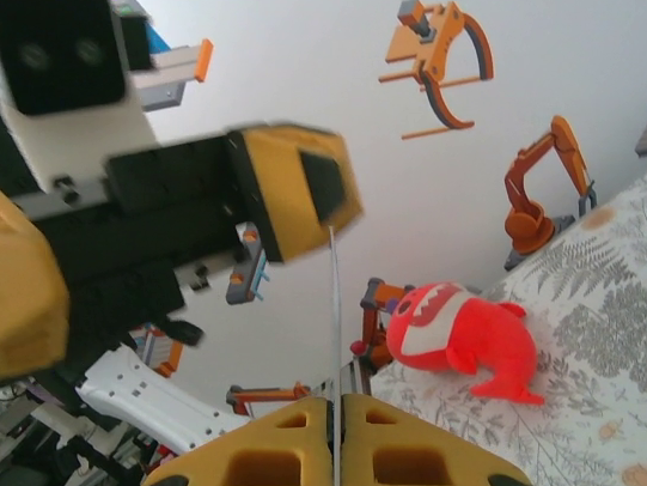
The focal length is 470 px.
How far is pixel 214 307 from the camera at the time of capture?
726 mm

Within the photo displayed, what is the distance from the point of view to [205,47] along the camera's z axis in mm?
621

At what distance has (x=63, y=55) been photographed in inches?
6.78

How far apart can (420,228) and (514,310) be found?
20.1 cm

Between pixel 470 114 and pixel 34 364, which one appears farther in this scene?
pixel 470 114

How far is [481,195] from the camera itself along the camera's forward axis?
0.684 meters

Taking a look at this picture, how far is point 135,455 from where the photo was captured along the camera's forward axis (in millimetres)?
1105

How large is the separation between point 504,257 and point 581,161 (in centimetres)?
17.7

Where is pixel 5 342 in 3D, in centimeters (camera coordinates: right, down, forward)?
(-7.5, 2.4, 11.2)

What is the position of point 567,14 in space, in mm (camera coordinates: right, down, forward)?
(323, -301, 614)

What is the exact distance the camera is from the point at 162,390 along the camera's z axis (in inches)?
18.03

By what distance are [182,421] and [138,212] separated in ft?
1.000

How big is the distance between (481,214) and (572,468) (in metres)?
0.398

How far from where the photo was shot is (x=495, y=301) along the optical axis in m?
0.610

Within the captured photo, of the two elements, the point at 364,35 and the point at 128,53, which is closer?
the point at 128,53

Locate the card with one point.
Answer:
(336, 310)

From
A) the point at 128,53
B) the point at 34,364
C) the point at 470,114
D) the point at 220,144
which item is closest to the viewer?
the point at 34,364

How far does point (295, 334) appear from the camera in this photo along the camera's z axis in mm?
744

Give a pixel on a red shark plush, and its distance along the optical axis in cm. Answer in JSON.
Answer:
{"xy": [458, 334], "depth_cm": 49.8}
